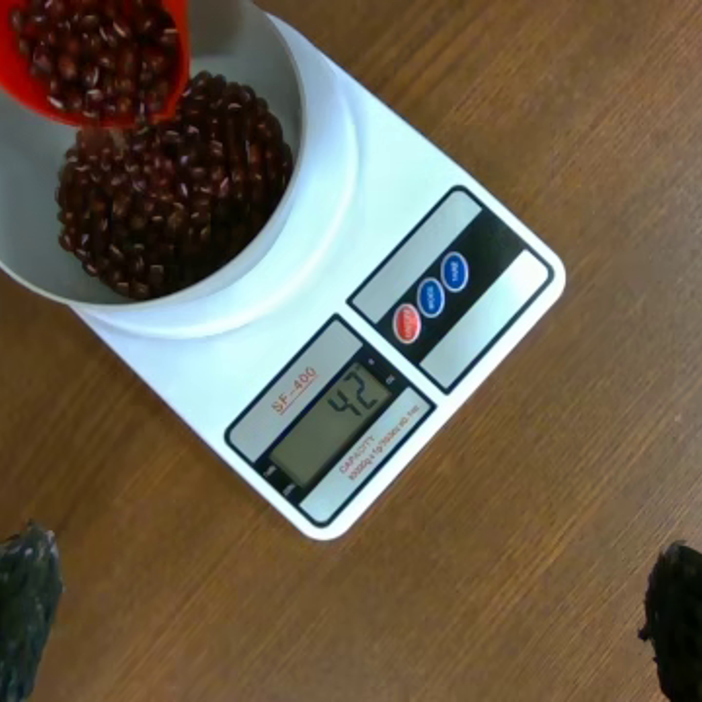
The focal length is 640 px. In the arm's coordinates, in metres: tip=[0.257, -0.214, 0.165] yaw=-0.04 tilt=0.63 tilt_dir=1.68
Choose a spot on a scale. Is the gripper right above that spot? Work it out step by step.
Scale: pixel (320, 357)
Going straight down, the gripper lands at: (404, 502)
Gap right in the picture ≈ -0.032 m
Gap up in the picture ≈ 0.058 m
Picture right, in the arm's axes = (cos(yaw), sin(yaw)) = (cos(-0.04), sin(-0.04)) = (0.999, -0.040)
Picture up, in the arm's axes = (-sin(yaw), cos(yaw)) = (0.040, 0.999)
Move = gap right * picture right + gap up * picture up = -0.032 * (0.999, -0.040) + 0.058 * (0.040, 0.999) = (-0.030, 0.059) m
Goal = tip + move = (0.257, -0.214) + (-0.030, 0.059) = (0.227, -0.155) m
Length of the move = sqrt((-0.030)^2 + 0.059^2) = 0.066 m
Lined up (within 0.02 m)? 0.066 >= 0.02, so no
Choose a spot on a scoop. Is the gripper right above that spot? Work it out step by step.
Scoop: pixel (14, 78)
Going straight down, the gripper lands at: (404, 502)
Gap right in the picture ≈ -0.103 m
Gap up in the picture ≈ 0.121 m
Picture right, in the arm's axes = (cos(yaw), sin(yaw)) = (cos(-0.04), sin(-0.04)) = (0.999, -0.040)
Picture up, in the arm's axes = (-sin(yaw), cos(yaw)) = (0.040, 0.999)
Move = gap right * picture right + gap up * picture up = -0.103 * (0.999, -0.040) + 0.121 * (0.040, 0.999) = (-0.098, 0.125) m
Goal = tip + move = (0.257, -0.214) + (-0.098, 0.125) = (0.159, -0.089) m
Length of the move = sqrt((-0.098)^2 + 0.125^2) = 0.159 m
Lined up (within 0.02 m)? 0.159 >= 0.02, so no
